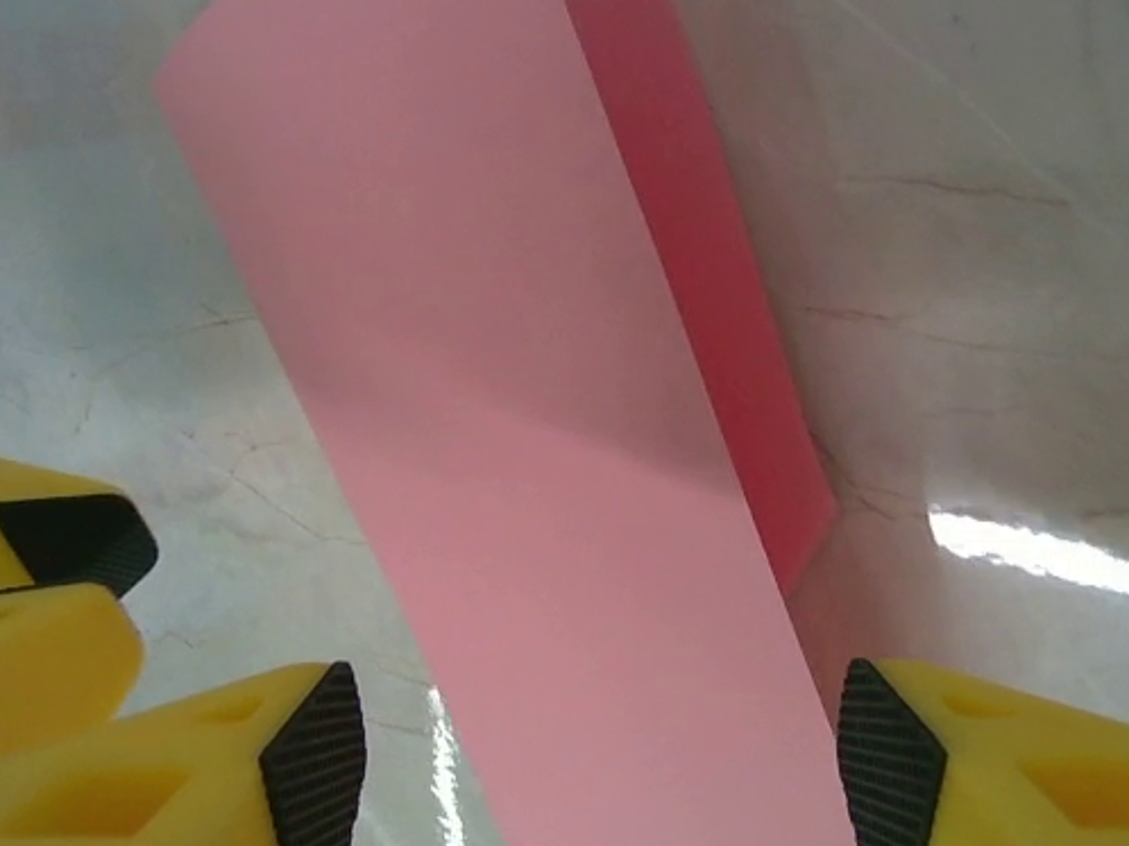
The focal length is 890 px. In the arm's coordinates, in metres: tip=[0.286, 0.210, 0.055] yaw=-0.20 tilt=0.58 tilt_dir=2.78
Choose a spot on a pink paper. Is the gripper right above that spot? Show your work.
Pink paper: at (382, 105)
Going straight down, the gripper lands at: (718, 573)
Error right in the image ≈ -0.048 m
Error up in the image ≈ 0.058 m
Image right, in the arm's axes = (cos(yaw), sin(yaw)) = (cos(-0.20), sin(-0.20)) = (0.980, -0.199)
Image up, in the arm's axes = (-sin(yaw), cos(yaw)) = (0.199, 0.980)
Move = error right * image right + error up * image up = -0.048 * (0.980, -0.199) + 0.058 * (0.199, 0.980) = (-0.035, 0.066) m
Goal = tip + move = (0.286, 0.210) + (-0.035, 0.066) = (0.251, 0.276) m
Distance to move = sqrt((-0.035)^2 + 0.066^2) = 0.075 m
Lined up (within 0.02 m)? 0.075 >= 0.02, so no
